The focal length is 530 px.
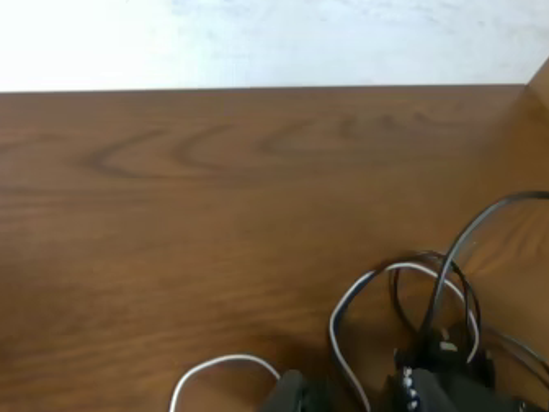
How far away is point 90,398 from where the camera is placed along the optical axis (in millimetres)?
422

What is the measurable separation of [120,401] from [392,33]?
594 mm

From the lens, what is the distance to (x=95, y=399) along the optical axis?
423mm

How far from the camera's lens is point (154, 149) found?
60.2cm

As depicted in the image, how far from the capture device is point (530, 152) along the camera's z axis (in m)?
0.885

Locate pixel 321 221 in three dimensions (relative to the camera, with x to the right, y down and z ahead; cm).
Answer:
(5.6, 1.8, 61.5)

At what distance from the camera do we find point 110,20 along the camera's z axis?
22.25 inches

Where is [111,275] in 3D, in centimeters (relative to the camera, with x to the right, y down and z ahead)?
(-13.9, 6.1, 49.2)

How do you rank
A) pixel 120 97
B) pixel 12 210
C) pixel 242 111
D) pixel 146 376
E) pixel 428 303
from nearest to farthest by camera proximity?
pixel 146 376
pixel 12 210
pixel 428 303
pixel 120 97
pixel 242 111

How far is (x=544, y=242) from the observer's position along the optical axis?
0.736m

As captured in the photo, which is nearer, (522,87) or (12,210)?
(12,210)

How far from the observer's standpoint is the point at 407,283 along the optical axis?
597 millimetres

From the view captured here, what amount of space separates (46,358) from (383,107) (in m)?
0.576

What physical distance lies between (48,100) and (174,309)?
27.1cm

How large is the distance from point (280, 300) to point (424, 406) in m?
0.459

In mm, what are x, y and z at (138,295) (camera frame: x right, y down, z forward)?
(-116, 78, 487)

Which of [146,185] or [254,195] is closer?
[146,185]

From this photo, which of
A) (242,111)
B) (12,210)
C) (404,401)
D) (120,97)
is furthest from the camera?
(242,111)

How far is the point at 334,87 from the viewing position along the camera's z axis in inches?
31.41

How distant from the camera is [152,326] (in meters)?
0.474

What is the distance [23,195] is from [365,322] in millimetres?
344

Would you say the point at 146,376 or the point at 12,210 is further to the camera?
the point at 12,210

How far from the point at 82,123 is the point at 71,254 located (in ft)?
0.534
